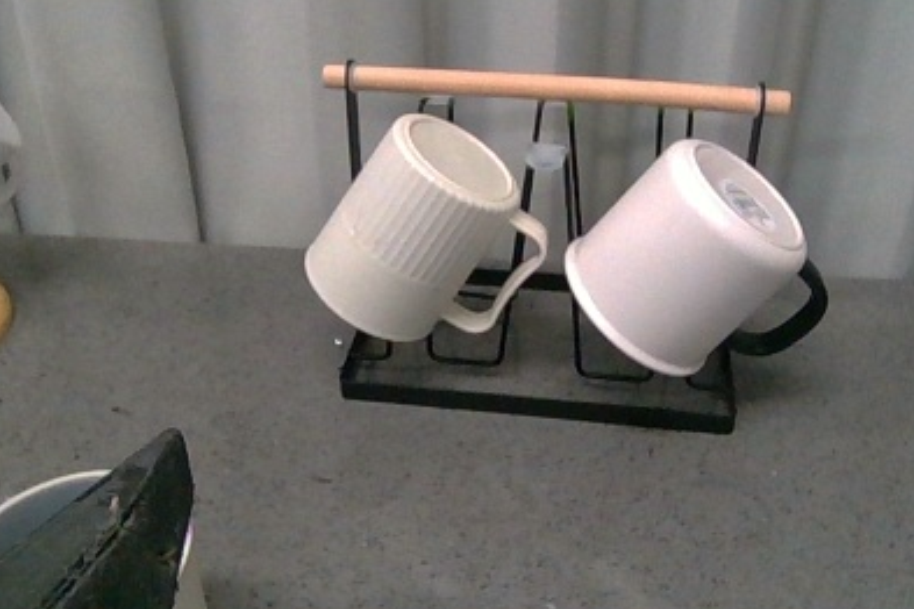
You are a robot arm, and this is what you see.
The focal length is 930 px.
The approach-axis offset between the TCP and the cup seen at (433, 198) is 0.321 m.
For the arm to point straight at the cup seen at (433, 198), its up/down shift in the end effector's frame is 0.134 m down.
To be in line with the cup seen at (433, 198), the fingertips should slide 0.030 m to the left.
